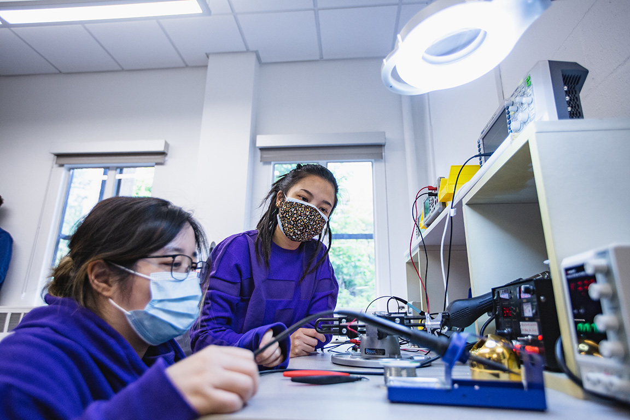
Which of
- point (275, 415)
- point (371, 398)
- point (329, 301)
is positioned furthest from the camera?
point (329, 301)

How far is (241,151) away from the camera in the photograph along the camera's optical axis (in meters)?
2.71

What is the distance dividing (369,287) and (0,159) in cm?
326

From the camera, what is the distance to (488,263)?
0.88 m

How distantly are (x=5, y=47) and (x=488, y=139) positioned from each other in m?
3.69

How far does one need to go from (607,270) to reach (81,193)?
3.45 metres

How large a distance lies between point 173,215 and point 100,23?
255 centimetres

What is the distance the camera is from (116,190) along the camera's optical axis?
2930 mm

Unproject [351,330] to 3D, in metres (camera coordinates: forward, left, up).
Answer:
(0.77, -0.08, -0.26)

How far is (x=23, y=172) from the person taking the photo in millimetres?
2980

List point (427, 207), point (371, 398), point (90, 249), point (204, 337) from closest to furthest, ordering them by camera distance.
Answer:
1. point (371, 398)
2. point (90, 249)
3. point (204, 337)
4. point (427, 207)

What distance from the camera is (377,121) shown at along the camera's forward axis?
112 inches

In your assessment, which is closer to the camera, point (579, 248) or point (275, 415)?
point (275, 415)

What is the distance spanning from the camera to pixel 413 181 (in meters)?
2.57

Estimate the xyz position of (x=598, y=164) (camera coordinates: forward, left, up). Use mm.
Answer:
(542, -431, 69)

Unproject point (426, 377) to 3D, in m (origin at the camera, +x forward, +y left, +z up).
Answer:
(0.54, -0.17, -0.25)

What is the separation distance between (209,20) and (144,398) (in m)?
2.80

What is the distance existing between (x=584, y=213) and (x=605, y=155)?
0.36ft

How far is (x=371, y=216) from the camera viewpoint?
2.72 metres

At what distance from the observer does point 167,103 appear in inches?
120

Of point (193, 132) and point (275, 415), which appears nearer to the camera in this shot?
point (275, 415)

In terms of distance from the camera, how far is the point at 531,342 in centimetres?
56

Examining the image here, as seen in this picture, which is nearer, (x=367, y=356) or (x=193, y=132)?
(x=367, y=356)
